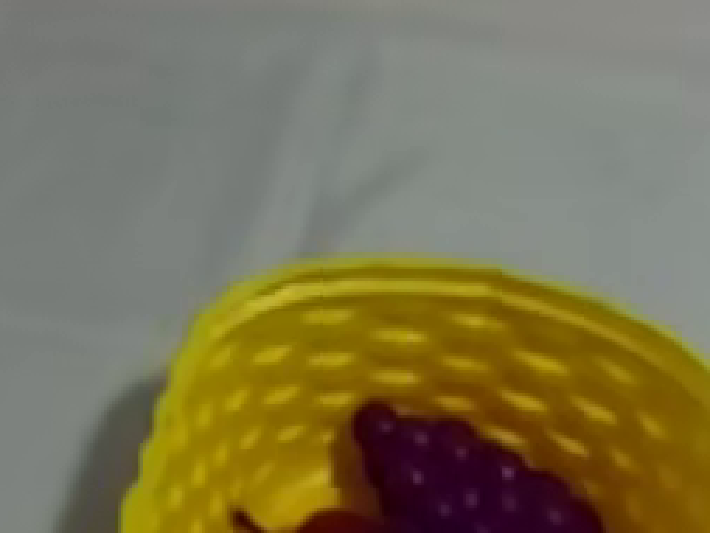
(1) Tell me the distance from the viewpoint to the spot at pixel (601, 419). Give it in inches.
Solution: Around 15.4 inches.
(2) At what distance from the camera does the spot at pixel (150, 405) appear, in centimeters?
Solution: Roughly 46.0 centimeters from the viewpoint.
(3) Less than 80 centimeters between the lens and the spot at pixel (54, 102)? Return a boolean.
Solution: true
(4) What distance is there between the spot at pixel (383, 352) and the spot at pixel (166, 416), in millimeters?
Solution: Close to 93 millimeters.
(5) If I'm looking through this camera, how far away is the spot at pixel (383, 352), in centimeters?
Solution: 39.3 centimeters or so.
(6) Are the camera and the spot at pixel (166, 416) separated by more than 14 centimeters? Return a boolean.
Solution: true
